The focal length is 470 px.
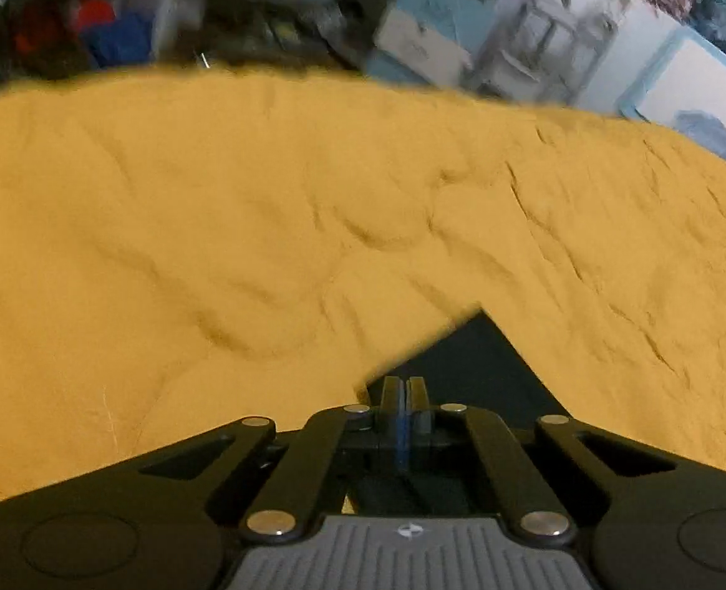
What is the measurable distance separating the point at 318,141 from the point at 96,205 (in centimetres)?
15.0

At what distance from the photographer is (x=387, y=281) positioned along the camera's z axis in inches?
10.69

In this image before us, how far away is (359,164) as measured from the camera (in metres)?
0.302

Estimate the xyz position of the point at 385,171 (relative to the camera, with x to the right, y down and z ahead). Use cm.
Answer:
(1.5, -8.4, 31.1)

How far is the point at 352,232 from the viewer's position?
0.278m

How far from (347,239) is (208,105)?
12.3 centimetres

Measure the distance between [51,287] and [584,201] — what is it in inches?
17.81

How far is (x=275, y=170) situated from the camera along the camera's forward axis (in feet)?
0.864

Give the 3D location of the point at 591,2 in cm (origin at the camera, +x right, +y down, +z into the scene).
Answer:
(84.3, -111.4, 135.5)

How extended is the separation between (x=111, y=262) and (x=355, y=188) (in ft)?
0.524

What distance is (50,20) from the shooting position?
42.69 inches

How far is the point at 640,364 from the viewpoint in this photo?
0.320 meters

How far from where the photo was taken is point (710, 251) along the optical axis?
2.079ft

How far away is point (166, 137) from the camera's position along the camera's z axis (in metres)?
0.237

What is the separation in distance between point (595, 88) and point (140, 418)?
6.009 ft

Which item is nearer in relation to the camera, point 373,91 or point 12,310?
point 12,310

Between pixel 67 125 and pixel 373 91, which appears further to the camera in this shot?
pixel 373 91

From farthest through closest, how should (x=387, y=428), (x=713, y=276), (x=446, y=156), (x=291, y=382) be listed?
(x=713, y=276) > (x=446, y=156) > (x=291, y=382) > (x=387, y=428)

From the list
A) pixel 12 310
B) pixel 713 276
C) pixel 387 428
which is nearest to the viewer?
pixel 387 428

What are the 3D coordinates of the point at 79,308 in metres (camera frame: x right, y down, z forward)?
(-0.118, 0.006, 0.168)

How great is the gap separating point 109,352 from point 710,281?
720 millimetres

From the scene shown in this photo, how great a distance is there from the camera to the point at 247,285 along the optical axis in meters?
0.221

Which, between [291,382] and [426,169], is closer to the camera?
[291,382]
